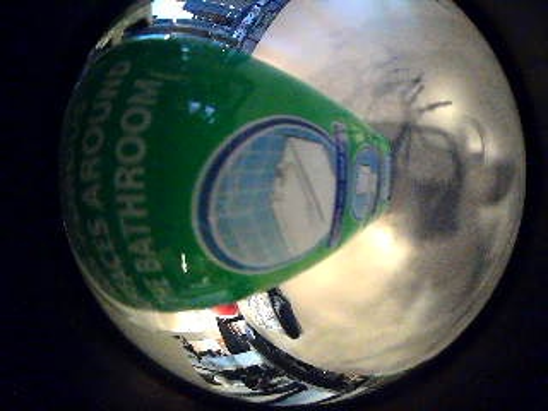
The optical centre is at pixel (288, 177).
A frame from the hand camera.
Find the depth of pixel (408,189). Roughly 7.3 centimeters from the viewpoint.
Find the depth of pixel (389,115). Roughly 8.4 centimeters from the viewpoint.
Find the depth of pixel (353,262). Roughly 9.7 centimeters from the viewpoint.
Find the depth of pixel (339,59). Roughly 11.7 centimeters from the viewpoint.
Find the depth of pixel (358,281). Roughly 8.8 centimeters from the viewpoint.
